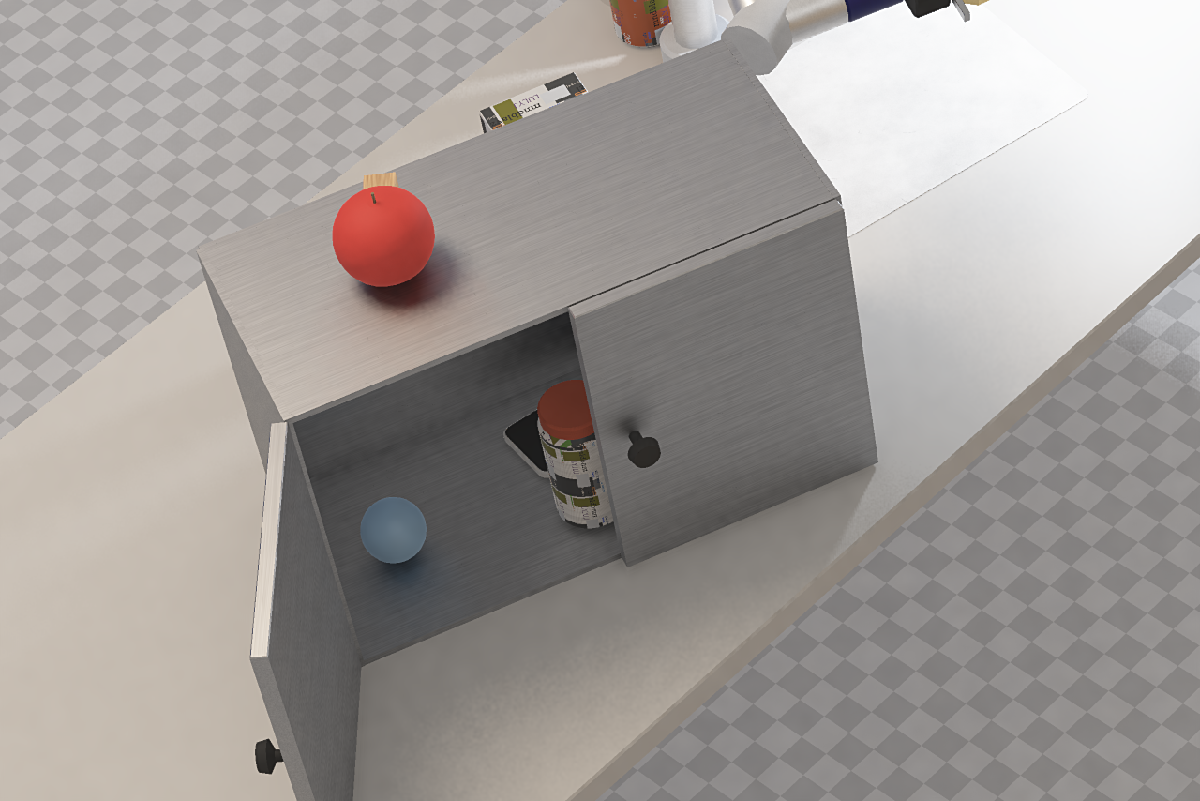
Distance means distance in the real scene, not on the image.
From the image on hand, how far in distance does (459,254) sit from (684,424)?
0.785ft

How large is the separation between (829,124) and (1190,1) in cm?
36.9

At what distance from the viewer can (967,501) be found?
160.28 inches

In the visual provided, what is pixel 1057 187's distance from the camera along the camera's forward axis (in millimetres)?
3509

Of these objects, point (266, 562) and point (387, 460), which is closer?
point (266, 562)

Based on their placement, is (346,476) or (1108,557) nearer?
(346,476)

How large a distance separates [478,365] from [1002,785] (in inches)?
30.93

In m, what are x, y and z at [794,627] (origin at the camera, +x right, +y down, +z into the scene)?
(0.202, 0.235, 3.989)

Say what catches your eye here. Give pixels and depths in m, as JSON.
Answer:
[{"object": "ball", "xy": [393, 530], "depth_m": 3.265}]

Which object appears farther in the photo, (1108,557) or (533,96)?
(1108,557)

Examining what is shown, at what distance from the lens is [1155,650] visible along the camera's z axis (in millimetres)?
3900

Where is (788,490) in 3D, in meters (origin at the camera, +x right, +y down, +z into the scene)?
(0.162, 0.077, 3.286)

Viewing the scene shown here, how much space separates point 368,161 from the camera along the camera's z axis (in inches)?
144.27

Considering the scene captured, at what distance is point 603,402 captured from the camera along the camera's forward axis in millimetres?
3123

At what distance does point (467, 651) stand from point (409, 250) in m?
0.379

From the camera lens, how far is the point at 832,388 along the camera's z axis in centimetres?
322.3

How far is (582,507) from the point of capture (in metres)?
3.274

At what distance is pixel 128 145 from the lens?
182.84 inches
